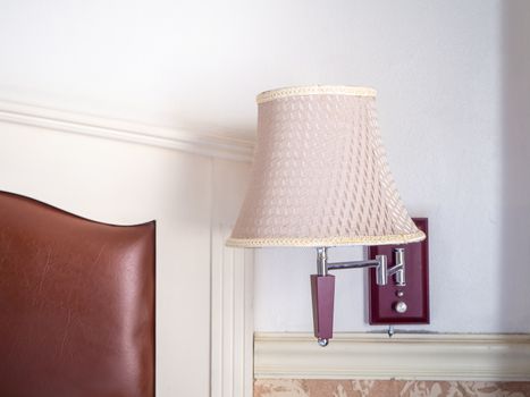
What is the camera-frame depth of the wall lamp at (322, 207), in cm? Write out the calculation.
Opposite edges: (325, 86), (325, 347)
Actual span across the line of sight ≈ 26.7 cm
Span in pixels = 347 - 86 = 261 px
Focal length ≈ 770 px
Depth = focal length · actual span / span in pixels = 770 · 26.7 / 261 = 78.8 cm
